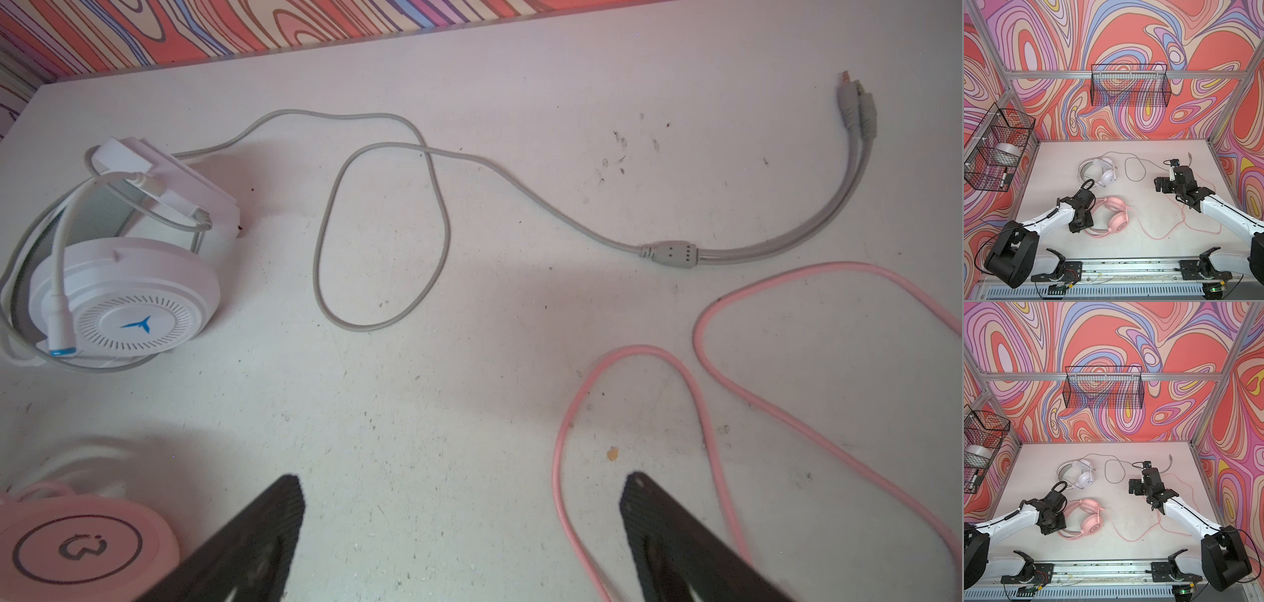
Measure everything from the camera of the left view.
Q1. For the next grasp on the pink earcup at [79, 548], shift left or shift right?
A: left B: right
A1. A

Q2. Would the jaws have to travel up or down in the wrist-cam image to be aimed directly at the pink earcup at [79, 548]?
A: down B: up
A2. A

Q3. From the fingertips, how far forward (along the gripper axis) is the white headphones at [124, 301]?
A: 0.652 meters B: 0.140 meters C: 0.302 meters
A3. B

Q4. What left-right shift would put the TCP in line with the white headphones at [124, 301]?
A: left: 0.221 meters B: right: 0.221 meters
A4. A

